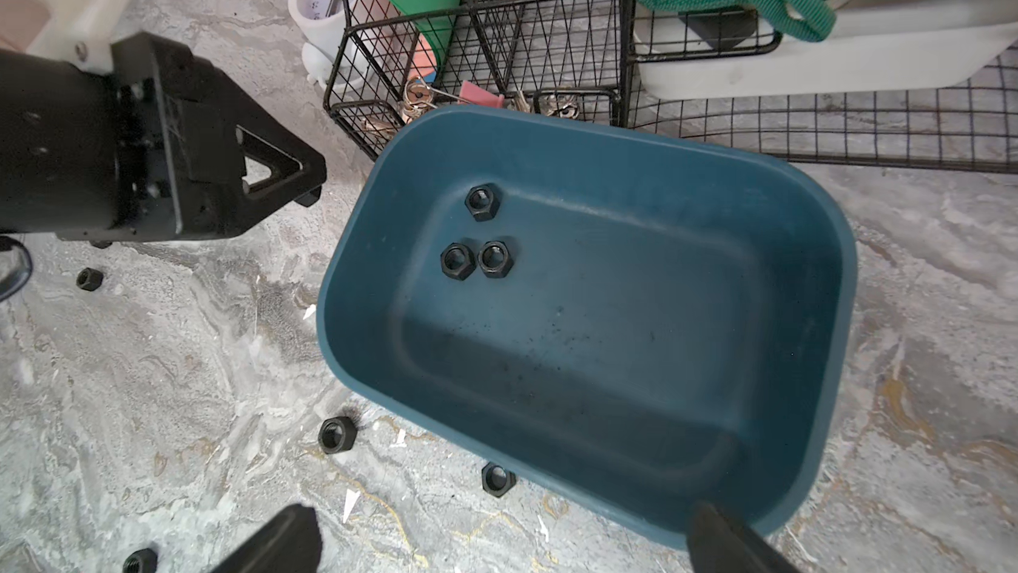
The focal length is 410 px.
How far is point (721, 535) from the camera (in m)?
0.082
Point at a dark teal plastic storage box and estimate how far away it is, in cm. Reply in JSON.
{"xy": [640, 345], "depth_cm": 24.3}
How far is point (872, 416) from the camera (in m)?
0.206
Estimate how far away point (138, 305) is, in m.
0.362
